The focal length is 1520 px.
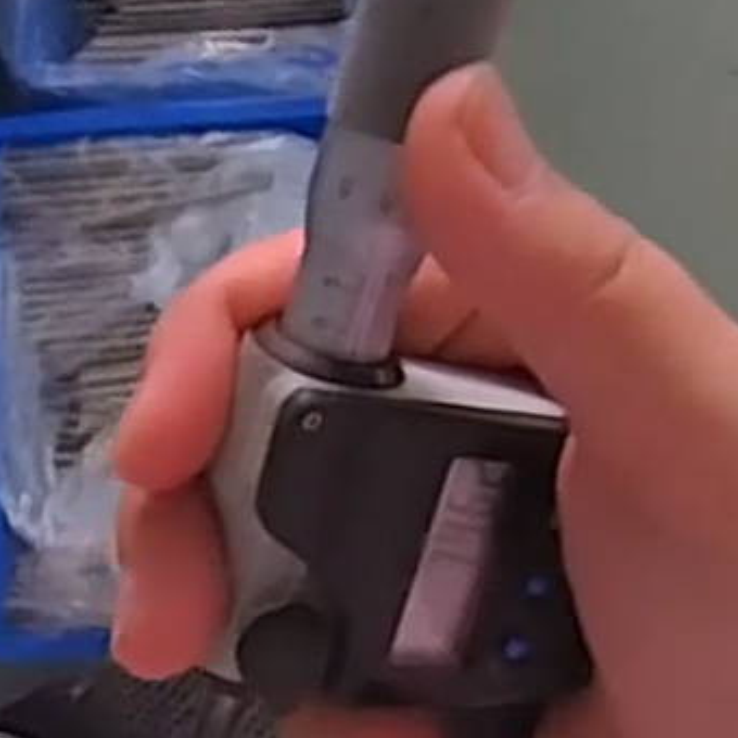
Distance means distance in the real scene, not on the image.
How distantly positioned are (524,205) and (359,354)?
0.105ft

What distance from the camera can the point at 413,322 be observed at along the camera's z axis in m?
0.200

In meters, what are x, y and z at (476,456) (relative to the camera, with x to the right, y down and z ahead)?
(0.014, 0.011, 0.196)

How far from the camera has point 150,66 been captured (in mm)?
1140

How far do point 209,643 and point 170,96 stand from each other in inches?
37.94

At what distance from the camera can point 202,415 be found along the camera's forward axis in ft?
0.616

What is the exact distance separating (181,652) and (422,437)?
4.0 cm

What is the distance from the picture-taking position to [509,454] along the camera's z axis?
0.648 feet

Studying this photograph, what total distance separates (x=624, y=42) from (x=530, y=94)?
8.8 cm

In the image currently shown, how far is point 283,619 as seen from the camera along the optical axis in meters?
0.192

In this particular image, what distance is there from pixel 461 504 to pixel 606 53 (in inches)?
43.30

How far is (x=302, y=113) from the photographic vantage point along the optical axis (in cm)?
111.6

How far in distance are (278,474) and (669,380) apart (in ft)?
0.154

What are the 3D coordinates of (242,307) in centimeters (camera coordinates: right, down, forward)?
(-1.6, -0.8, 19.2)

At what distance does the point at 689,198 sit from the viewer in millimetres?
1234

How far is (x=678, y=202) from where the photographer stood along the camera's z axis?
1236mm

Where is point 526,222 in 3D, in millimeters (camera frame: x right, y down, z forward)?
(17, -16, 166)

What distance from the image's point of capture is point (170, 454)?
0.187m
